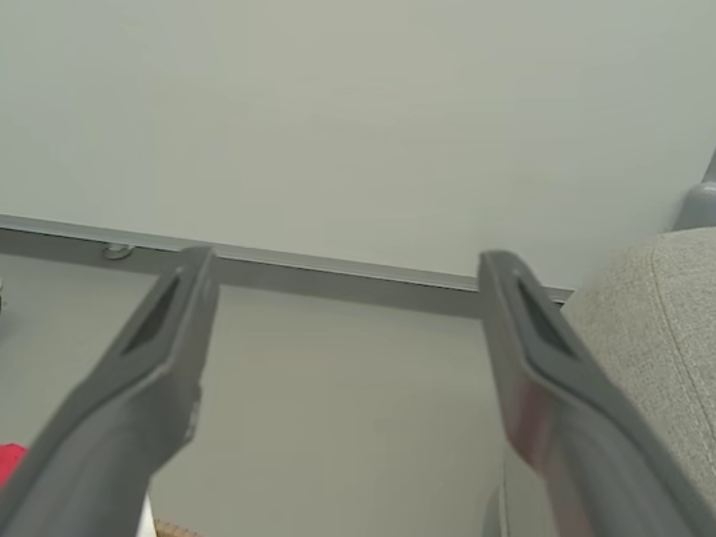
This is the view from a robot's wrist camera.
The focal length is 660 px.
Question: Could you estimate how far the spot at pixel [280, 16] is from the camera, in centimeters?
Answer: approx. 61.1 cm

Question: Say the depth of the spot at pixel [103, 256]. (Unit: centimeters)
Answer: approx. 87.2 cm

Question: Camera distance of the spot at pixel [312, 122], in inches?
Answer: approx. 26.6 in

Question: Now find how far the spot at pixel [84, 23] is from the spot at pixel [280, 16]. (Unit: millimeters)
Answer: approx. 203 mm

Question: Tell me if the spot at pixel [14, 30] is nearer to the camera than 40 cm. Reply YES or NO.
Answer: NO

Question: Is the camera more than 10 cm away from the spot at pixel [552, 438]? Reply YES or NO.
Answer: NO

